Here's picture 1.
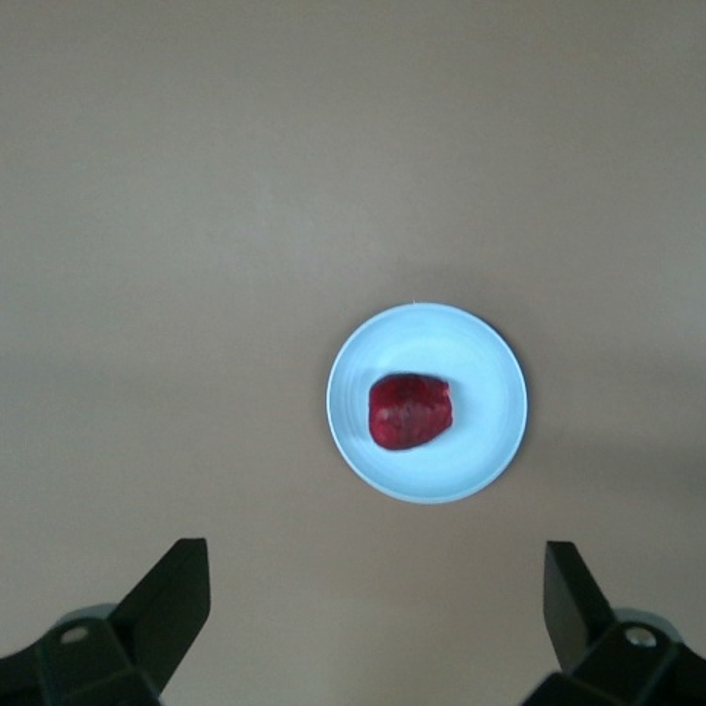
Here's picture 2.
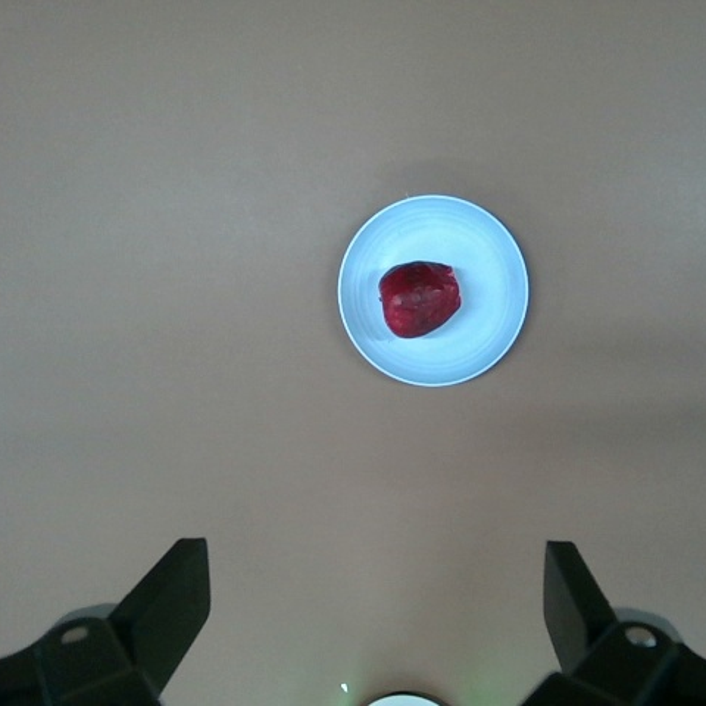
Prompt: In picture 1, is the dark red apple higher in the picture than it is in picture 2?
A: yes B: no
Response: B

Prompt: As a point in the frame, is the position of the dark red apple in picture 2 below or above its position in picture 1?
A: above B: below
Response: A

